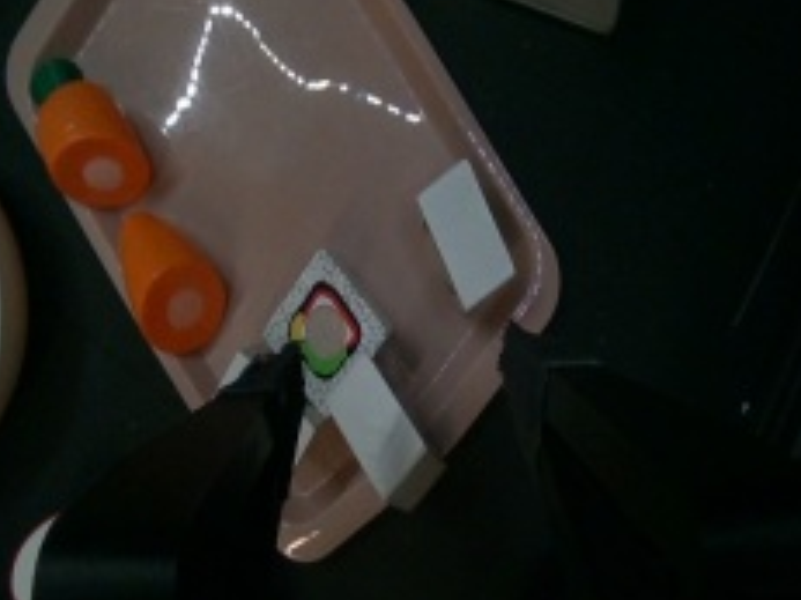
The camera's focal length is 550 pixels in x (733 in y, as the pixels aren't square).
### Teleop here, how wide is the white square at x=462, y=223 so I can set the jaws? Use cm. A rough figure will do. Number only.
2

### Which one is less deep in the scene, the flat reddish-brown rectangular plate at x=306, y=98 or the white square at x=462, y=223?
white square

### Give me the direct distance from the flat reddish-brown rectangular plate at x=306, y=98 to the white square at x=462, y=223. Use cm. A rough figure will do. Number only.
9

